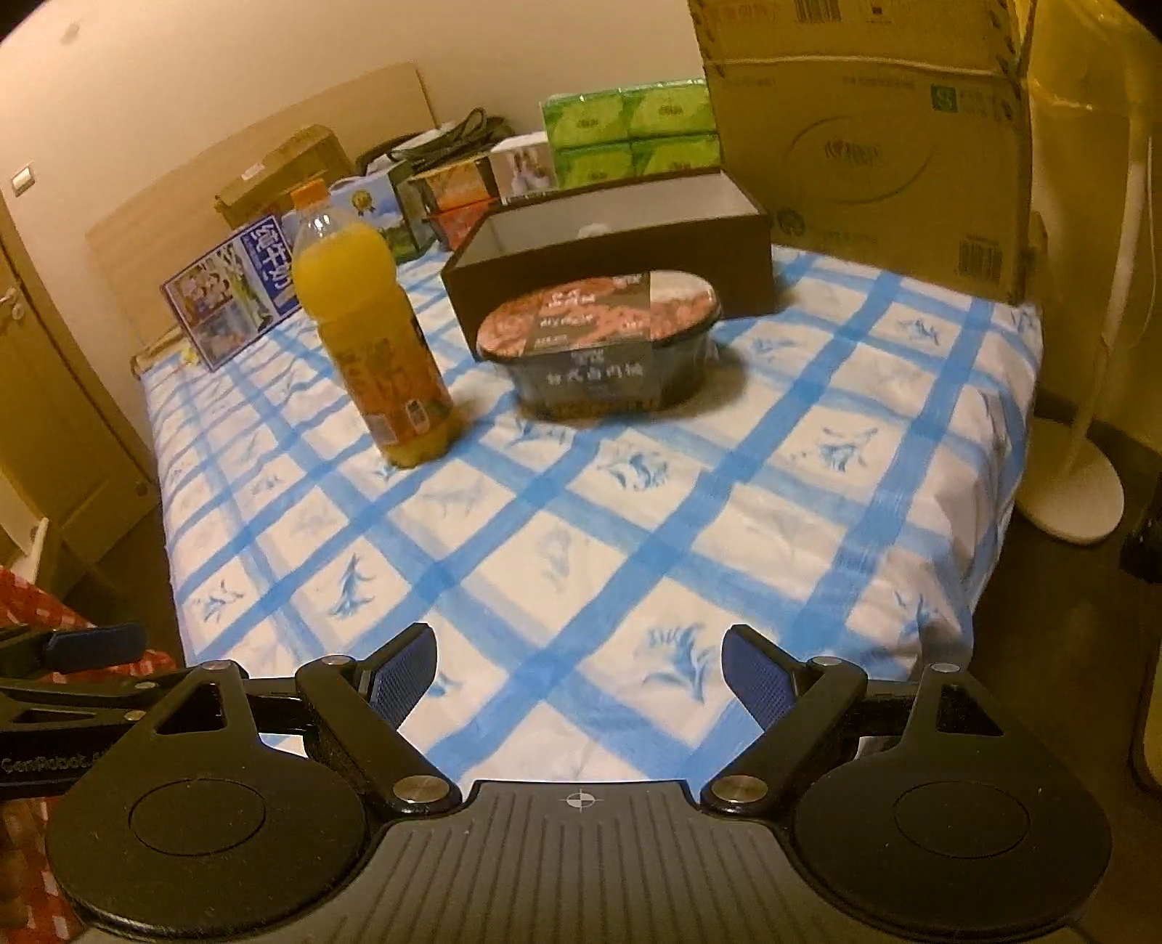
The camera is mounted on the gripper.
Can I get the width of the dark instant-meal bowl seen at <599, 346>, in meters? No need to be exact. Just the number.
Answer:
0.18
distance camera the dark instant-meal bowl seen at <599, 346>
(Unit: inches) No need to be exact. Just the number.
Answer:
16
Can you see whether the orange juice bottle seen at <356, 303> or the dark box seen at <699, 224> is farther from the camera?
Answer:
dark box
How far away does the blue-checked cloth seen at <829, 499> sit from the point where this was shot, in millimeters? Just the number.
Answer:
351
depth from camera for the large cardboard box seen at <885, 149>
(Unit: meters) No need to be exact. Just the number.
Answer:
0.44
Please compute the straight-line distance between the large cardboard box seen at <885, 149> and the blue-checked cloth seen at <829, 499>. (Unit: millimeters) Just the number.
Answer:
437
